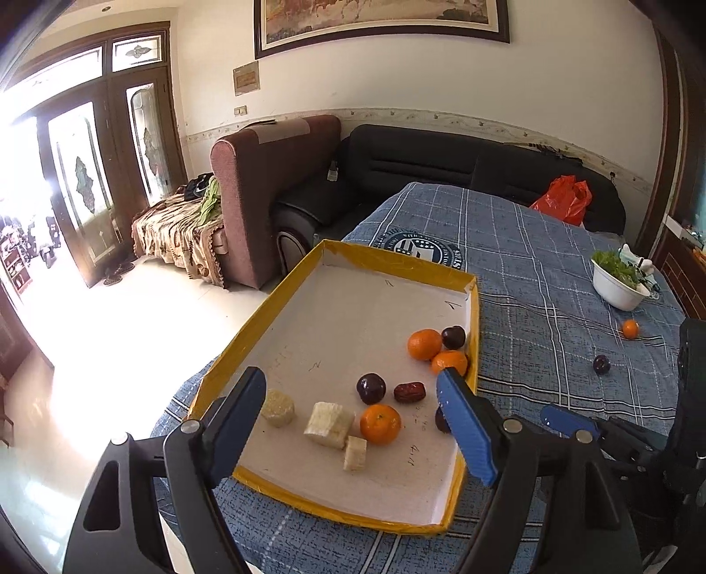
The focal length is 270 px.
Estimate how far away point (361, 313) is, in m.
0.334
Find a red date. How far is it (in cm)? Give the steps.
Pixel: (409, 392)
Opposite edges: (393, 395), (426, 390)
Apparent size = sqrt((426 - 393)^2 + (395 - 390)^2) = 33 px
Real size ≈ 3.1 cm
Depth = focal length * real size / apparent size = 270 * 3.1 / 33 = 25.4 cm
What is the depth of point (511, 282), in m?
0.393
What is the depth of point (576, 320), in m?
0.319
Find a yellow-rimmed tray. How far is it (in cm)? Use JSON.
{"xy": [265, 309], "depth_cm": 29.0}
